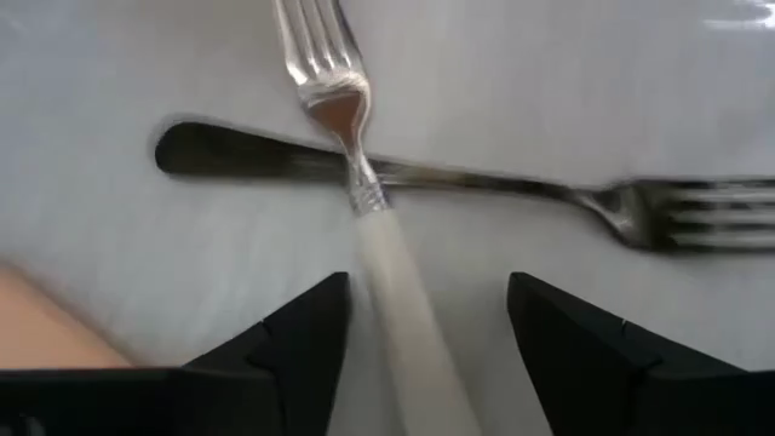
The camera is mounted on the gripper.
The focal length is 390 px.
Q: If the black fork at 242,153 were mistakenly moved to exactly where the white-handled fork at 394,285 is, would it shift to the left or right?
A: Right
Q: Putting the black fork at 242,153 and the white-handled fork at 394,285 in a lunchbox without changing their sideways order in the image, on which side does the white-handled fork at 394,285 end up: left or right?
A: Right
